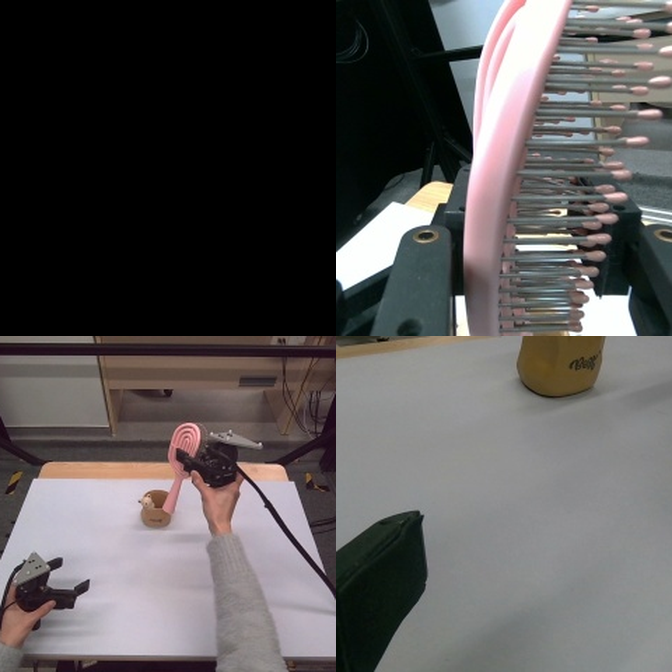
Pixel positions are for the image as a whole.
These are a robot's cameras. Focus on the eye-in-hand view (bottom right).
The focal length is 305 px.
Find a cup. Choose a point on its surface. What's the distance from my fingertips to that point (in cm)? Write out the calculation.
Where the fingertips would meet: at (562, 524), depth ~ 11.4 cm
Cup: at (557, 367), depth ~ 27.7 cm
Forward = object depth - fingertip depth = 27.7 - 11.4 = 16.3 cm
Right of the fingertips ~ 1.0 cm
Down from the fingertips ~ -13.2 cm
Distance = sqrt(forward**2 + right**2 + down**2) = sqrt(16.3**2 + 1.0**2 + (-13.2)**2) = 21.0 cm
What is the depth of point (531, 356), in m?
0.284
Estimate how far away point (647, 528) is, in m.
0.191
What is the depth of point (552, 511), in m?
0.193
